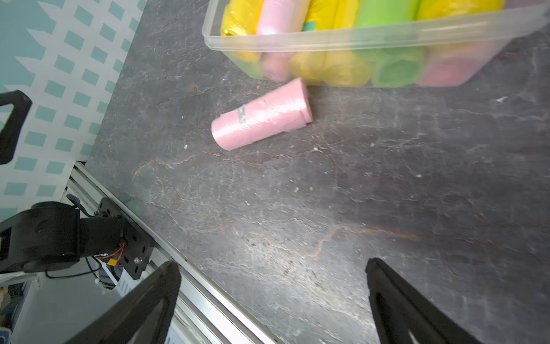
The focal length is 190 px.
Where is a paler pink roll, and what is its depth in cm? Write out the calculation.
Pixel: (279, 112)
Endpoints: (216, 142), (307, 99)
Size in pixels = √((307 − 216)² + (142 − 99)²) = 101 px
Physical size ≈ 13.2 cm
Depth = focal length × physical size / size in pixels = 190 × 13.2 / 101 = 24.8 cm
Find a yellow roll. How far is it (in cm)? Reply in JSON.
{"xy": [239, 25], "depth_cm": 21.3}
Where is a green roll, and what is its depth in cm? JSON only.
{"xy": [398, 63], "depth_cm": 18.1}
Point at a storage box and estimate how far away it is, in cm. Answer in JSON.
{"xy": [451, 61], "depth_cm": 16.5}
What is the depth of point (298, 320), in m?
0.223
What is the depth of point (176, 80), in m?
0.404
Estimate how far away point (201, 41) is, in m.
0.392
